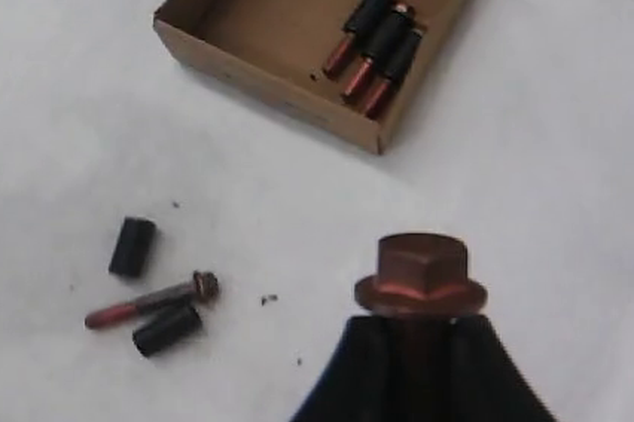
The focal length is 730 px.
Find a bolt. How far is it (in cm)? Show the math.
Position in the image: (201, 290)
Edges: (87, 315), (217, 283)
Size in the image = √((217 - 87)² + (315 - 283)²) = 134 px
Physical size ≈ 7.6 cm
Depth = focal length · physical size / size in the image = 730 · 7.6 / 134 = 41.4 cm
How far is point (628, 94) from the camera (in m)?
0.497
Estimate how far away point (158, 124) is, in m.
0.476
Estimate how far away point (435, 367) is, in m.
0.097
